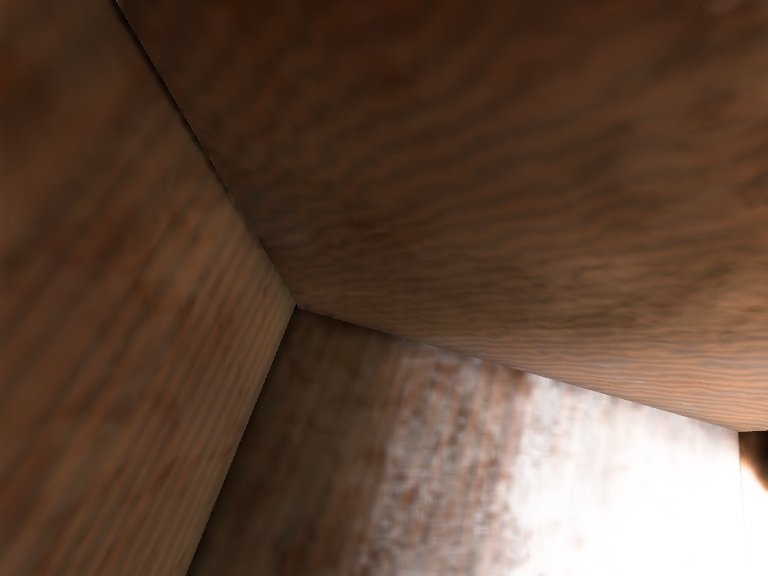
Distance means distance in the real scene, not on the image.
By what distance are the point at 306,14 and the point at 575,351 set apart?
365mm

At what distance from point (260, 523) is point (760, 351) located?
49.2 cm

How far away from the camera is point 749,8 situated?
10.9 centimetres

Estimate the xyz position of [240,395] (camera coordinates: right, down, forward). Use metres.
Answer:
(-0.161, 0.120, 0.424)

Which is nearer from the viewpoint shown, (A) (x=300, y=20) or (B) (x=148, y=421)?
(A) (x=300, y=20)

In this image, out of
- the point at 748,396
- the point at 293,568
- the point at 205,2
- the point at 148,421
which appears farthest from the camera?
the point at 293,568

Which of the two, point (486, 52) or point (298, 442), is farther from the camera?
point (298, 442)

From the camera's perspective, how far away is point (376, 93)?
17.1cm

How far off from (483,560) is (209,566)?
0.976ft

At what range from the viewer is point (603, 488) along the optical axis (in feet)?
1.444

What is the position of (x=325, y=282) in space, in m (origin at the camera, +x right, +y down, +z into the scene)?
(-0.063, -0.006, 0.405)

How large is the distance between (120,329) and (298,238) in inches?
5.81

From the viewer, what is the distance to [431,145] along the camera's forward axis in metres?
0.189

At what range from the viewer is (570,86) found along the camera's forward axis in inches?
5.64

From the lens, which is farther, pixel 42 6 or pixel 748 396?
pixel 748 396

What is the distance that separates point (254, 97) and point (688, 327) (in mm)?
326

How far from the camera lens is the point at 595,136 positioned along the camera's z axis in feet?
0.522

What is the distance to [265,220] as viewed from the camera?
1.031ft

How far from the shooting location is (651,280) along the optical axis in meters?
0.238

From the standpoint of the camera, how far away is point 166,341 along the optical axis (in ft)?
0.890

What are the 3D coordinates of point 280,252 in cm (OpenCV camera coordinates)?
(-10.0, -3.4, 36.6)

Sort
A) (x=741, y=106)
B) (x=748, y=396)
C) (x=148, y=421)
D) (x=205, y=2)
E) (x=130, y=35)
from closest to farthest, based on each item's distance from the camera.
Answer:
1. (x=741, y=106)
2. (x=205, y=2)
3. (x=130, y=35)
4. (x=148, y=421)
5. (x=748, y=396)

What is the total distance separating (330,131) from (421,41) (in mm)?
72
